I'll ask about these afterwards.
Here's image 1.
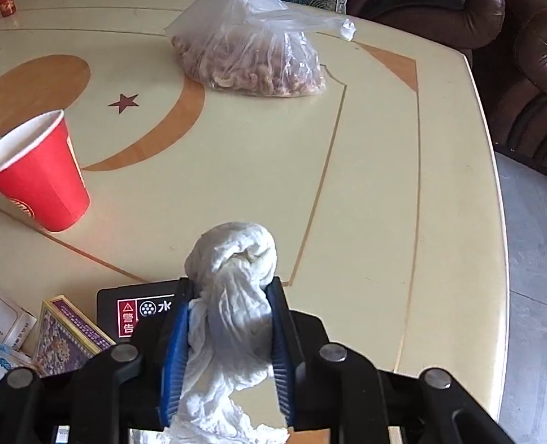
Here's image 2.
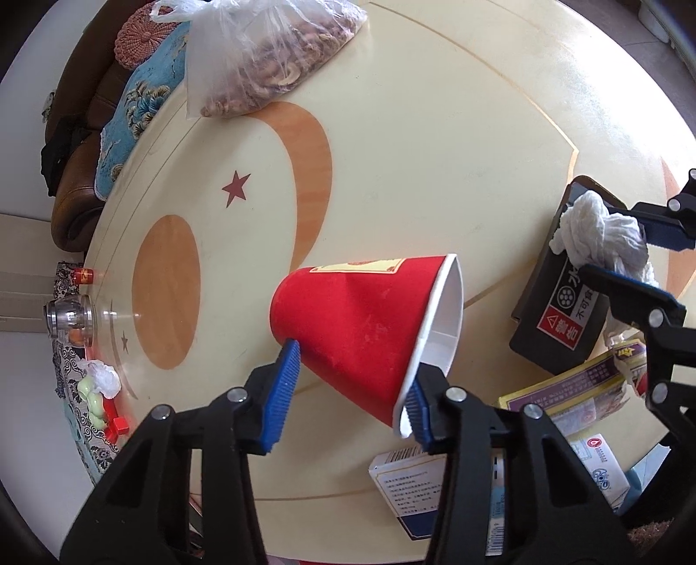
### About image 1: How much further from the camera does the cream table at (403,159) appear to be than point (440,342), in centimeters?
10.4 centimetres

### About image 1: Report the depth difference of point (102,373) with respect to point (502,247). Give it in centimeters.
-24.1 centimetres

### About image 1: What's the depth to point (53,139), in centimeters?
21.3 centimetres

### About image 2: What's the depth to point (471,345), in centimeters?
14.5 centimetres

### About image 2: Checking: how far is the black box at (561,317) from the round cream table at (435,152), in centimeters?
12.8 centimetres

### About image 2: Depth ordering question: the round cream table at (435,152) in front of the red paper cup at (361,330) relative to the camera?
no

